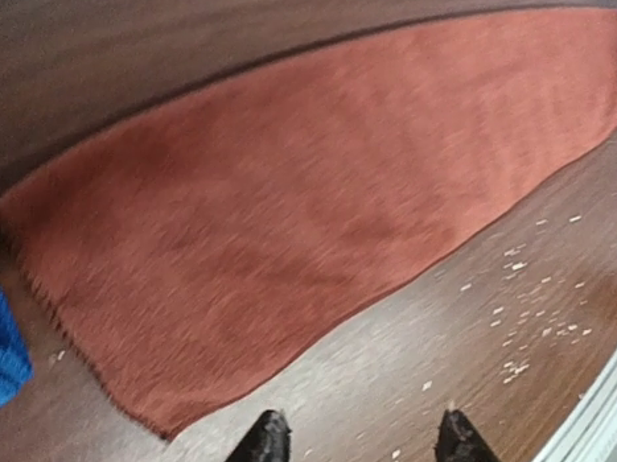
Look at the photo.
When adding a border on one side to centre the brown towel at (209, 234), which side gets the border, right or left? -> left
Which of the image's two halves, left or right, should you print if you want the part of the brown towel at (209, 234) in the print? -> left
